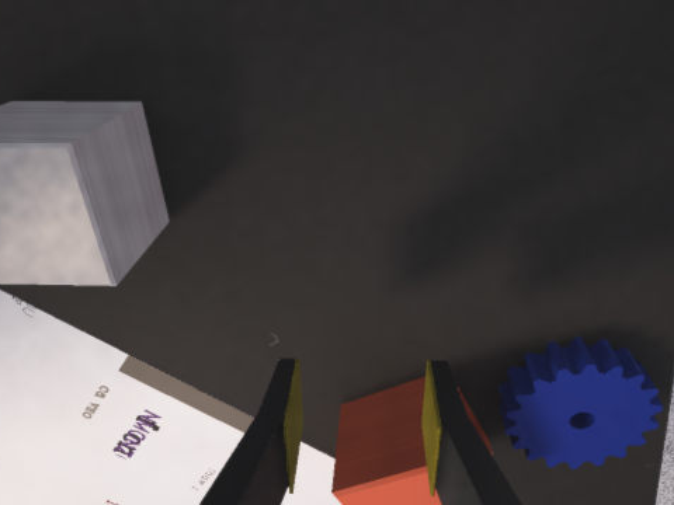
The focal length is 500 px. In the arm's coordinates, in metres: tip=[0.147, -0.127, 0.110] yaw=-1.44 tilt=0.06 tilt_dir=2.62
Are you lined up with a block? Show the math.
Block: pixel (386, 449)
Where the gripper would land: (367, 306)
Offset right in the picture ≈ 0.008 m
Offset up in the picture ≈ -0.036 m
Picture right, in the arm's axes = (cos(yaw), sin(yaw)) = (cos(-1.44), sin(-1.44)) = (0.130, -0.991)
Picture up, in the arm's axes = (-sin(yaw), cos(yaw)) = (0.991, 0.130)
Move = offset right × picture right + offset up × picture up = 0.008 × (0.130, -0.991) + (-0.036) × (0.991, 0.130) = (-0.035, -0.013) m
New position = tip + move = (0.147, -0.127) + (-0.035, -0.013) = (0.112, -0.140) m
Distance to move = √((-0.035)² + (-0.013)²) = 0.037 m
Lined up (within 0.02 m)? 0.037 ≥ 0.02, so no
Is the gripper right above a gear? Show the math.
Gear: pixel (575, 390)
Where the gripper would land: (367, 306)
Offset right in the picture ≈ 0.068 m
Offset up in the picture ≈ -0.022 m
Picture right, in the arm's axes = (cos(yaw), sin(yaw)) = (cos(-1.44), sin(-1.44)) = (0.130, -0.991)
Picture up, in the arm's axes = (-sin(yaw), cos(yaw)) = (0.991, 0.130)
Move = offset right × picture right + offset up × picture up = 0.068 × (0.130, -0.991) + (-0.022) × (0.991, 0.130) = (-0.013, -0.070) m
New position = tip + move = (0.147, -0.127) + (-0.013, -0.070) = (0.134, -0.197) m
Distance to move = √((-0.013)² + (-0.070)²) = 0.071 m
Lined up (within 0.02 m)? 0.071 ≥ 0.02, so no
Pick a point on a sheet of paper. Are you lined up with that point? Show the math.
Sheet of paper: pixel (56, 411)
Where the gripper would land: (367, 306)
Offset right in the picture ≈ -0.122 m
Offset up in the picture ≈ -0.058 m
Picture right, in the arm's axes = (cos(yaw), sin(yaw)) = (cos(-1.44), sin(-1.44)) = (0.130, -0.991)
Picture up, in the arm's axes = (-sin(yaw), cos(yaw)) = (0.991, 0.130)
Move = offset right × picture right + offset up × picture up = -0.122 × (0.130, -0.991) + (-0.058) × (0.991, 0.130) = (-0.073, 0.113) m
New position = tip + move = (0.147, -0.127) + (-0.073, 0.113) = (0.074, -0.014) m
Distance to move = √((-0.073)² + 0.113²) = 0.135 m
Lined up (within 0.02 m)? 0.135 ≥ 0.02, so no
